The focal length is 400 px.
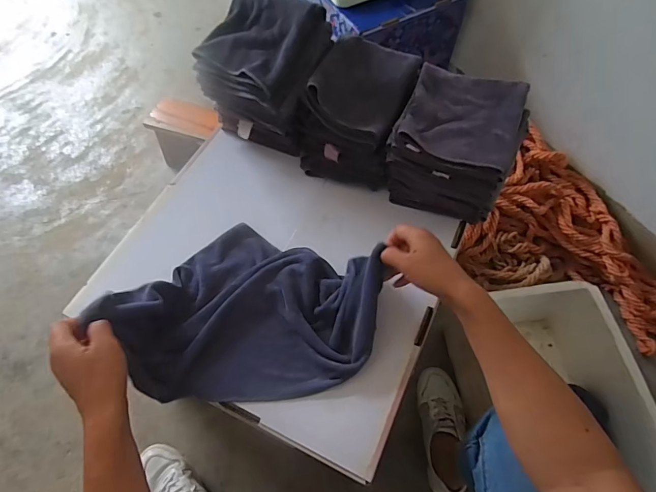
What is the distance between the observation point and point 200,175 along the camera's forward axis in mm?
733

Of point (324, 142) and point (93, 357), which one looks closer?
point (93, 357)

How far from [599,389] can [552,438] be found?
21.95 inches

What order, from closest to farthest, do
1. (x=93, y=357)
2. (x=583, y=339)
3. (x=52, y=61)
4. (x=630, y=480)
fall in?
(x=630, y=480) → (x=93, y=357) → (x=583, y=339) → (x=52, y=61)

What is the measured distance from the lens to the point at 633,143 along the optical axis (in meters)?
1.07

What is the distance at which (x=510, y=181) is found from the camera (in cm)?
98.7

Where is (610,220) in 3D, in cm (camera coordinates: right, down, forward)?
(68.3, -6.1, 97.1)

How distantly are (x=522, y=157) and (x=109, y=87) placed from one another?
1.44 meters

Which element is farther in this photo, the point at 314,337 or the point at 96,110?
the point at 96,110

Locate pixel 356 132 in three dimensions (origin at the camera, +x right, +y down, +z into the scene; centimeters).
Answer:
(4.3, -17.3, 61.6)

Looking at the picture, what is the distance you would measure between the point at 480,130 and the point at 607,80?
0.72 m

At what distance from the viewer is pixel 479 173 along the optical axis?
0.55 metres

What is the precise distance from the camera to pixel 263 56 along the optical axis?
0.62m

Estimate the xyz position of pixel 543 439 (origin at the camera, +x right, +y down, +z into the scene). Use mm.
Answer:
(206, 184, 383)

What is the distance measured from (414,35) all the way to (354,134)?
0.64 metres

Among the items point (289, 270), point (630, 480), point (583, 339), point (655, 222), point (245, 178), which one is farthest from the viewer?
point (655, 222)

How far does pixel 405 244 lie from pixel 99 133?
1.28m

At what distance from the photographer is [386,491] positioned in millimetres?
810

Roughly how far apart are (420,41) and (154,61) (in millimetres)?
1061

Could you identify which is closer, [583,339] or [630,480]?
[630,480]

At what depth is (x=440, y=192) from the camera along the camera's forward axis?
24.73 inches

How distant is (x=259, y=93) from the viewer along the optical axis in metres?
0.61

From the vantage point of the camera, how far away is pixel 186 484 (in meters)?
0.74
